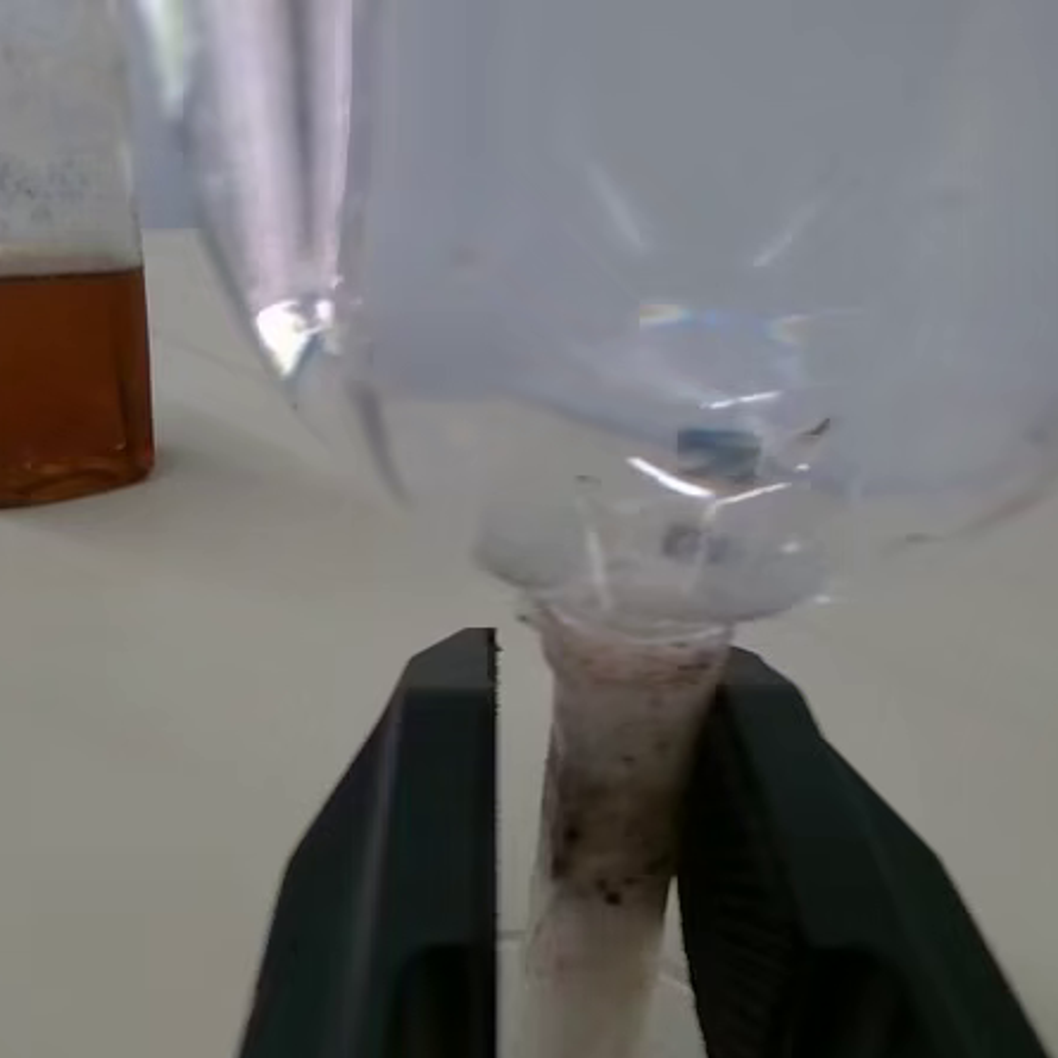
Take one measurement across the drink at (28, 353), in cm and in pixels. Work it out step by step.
True size ≈ 7.0 cm
Edges: (21, 253), (39, 502)
Size in the image = √((39 − 21)² + (502 − 253)²) = 250 px
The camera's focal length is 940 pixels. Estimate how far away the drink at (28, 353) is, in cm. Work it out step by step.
Depth = focal length × true size ÷ size in the image = 940 × 7.0 ÷ 250 = 26.3 cm
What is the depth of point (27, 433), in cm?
25.9
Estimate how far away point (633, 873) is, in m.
0.082
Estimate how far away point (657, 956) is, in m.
0.090
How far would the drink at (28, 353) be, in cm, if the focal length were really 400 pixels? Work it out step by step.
Depth = focal length × true size ÷ size in the image = 400 × 7.0 ÷ 250 = 11.2 cm
